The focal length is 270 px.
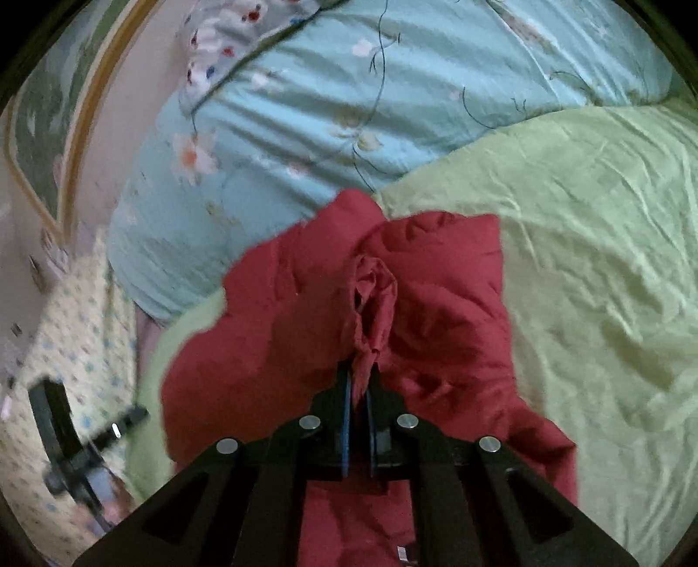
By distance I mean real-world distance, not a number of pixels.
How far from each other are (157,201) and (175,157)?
0.111 metres

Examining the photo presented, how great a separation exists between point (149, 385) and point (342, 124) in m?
0.707

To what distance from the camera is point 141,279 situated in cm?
56.5

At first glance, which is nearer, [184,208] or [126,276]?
[184,208]

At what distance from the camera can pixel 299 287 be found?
32.1 centimetres

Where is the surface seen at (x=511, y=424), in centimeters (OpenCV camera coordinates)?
(8.7, 7.1, 11.5)

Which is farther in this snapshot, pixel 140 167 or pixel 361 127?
pixel 140 167

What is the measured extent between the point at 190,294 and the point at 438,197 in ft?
1.978

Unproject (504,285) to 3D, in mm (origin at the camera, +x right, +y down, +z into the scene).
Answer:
(128, -8, 200)

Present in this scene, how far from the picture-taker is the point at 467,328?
158 millimetres

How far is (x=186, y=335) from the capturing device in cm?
56.2

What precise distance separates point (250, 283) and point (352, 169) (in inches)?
8.52

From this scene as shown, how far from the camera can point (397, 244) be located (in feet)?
0.857

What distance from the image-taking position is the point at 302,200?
1.293 ft

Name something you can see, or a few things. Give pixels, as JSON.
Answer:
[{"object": "patterned pillow", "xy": [227, 39]}, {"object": "yellow flowered cloth", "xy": [57, 371]}, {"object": "red jacket", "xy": [371, 297]}, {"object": "green sheet", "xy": [588, 261]}]

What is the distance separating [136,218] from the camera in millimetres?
425

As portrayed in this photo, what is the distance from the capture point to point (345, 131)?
312 millimetres

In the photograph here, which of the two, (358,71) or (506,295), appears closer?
(506,295)
